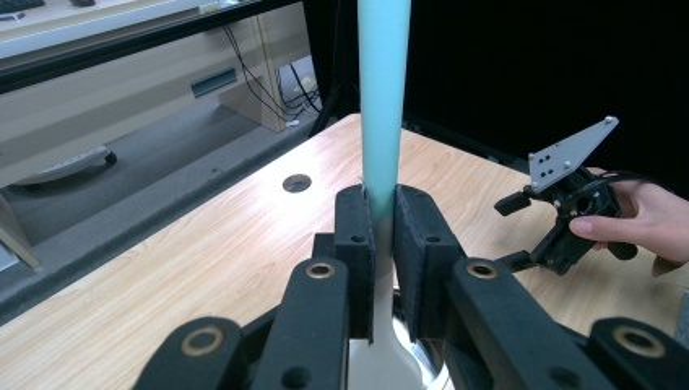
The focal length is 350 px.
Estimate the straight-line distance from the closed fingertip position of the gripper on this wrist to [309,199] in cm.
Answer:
45.7

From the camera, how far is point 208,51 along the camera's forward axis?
1401 mm

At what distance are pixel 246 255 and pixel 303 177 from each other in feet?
0.59

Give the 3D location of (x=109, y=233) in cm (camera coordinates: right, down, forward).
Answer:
(-92.3, 14.9, 137.4)

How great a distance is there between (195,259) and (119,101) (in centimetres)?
105.8

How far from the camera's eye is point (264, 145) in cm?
176.6

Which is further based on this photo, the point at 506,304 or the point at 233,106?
the point at 233,106

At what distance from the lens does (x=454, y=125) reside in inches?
50.20

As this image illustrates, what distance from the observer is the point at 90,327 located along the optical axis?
1.377 ft

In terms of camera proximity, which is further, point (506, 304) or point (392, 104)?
point (392, 104)

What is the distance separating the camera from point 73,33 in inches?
41.83

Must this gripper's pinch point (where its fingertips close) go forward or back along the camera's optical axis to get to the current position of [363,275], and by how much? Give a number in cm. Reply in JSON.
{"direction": "back", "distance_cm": 3.6}

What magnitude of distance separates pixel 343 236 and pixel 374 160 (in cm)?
2.6

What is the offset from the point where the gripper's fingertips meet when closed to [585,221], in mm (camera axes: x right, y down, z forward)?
(220, 18, 220)

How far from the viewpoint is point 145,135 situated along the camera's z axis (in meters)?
1.92

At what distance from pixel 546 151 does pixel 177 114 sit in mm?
2134

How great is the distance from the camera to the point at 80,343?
40.4 centimetres

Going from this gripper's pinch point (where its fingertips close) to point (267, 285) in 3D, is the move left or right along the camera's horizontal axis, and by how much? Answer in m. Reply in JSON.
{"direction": "left", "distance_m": 0.108}

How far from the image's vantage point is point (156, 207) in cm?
146.9

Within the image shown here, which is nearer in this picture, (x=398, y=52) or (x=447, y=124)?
(x=398, y=52)

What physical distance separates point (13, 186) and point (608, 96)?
2365 millimetres

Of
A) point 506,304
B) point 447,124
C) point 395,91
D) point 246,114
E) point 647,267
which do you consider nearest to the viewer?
point 506,304

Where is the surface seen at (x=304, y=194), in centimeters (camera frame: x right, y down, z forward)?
(-6.5, -0.2, 57.5)

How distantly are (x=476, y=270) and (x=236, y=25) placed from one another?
5.248ft

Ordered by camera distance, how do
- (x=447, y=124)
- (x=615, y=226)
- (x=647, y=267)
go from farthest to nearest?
(x=447, y=124) → (x=647, y=267) → (x=615, y=226)

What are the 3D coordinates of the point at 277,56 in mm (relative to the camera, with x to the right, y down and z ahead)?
(-315, -649, 1639)

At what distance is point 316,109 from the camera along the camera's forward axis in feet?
6.49
